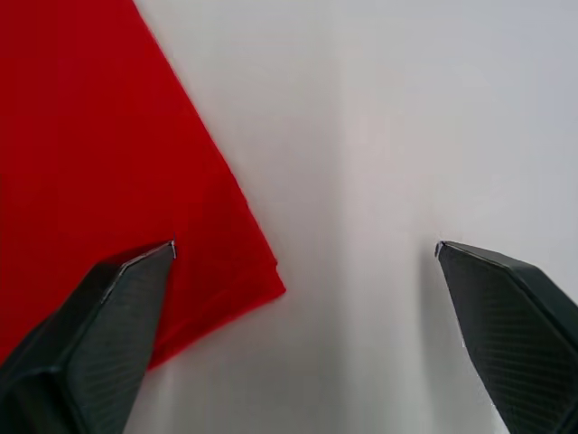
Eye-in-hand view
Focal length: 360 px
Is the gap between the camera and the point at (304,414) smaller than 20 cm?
yes
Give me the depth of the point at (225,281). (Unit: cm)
10.4 cm
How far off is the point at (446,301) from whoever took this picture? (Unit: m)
0.099 m
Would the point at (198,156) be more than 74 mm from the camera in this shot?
yes
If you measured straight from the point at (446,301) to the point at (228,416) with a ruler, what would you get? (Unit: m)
0.066 m
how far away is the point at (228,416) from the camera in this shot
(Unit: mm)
91 mm
